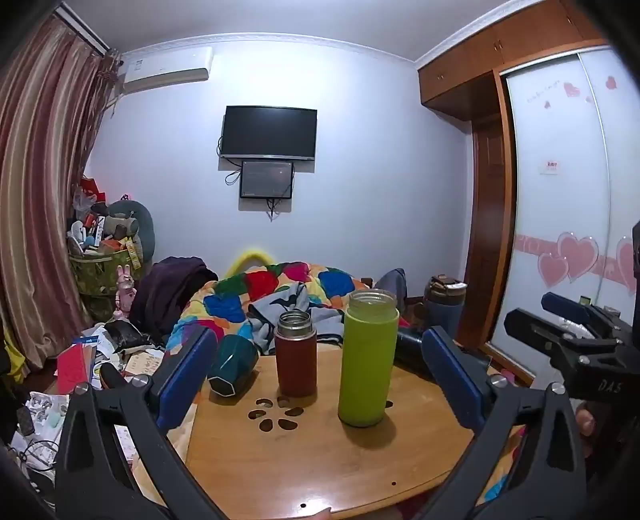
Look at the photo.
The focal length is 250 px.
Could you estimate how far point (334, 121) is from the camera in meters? About 1.88 m
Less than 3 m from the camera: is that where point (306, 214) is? Yes
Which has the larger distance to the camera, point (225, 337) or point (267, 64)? Point (267, 64)
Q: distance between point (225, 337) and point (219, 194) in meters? About 1.71 m
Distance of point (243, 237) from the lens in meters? About 1.93 m
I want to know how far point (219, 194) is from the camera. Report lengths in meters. About 1.81 m
